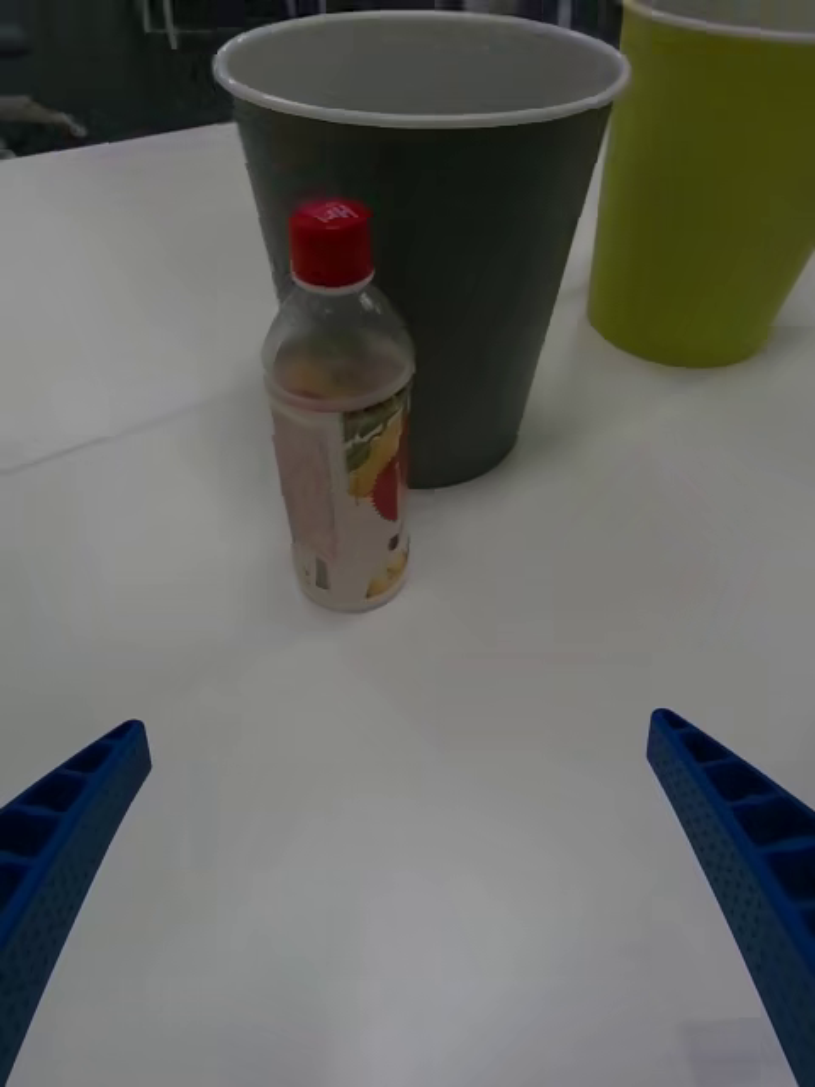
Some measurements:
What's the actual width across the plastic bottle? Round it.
around 0.06 metres

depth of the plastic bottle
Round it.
around 0.29 metres

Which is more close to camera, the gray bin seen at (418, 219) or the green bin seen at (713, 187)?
the gray bin

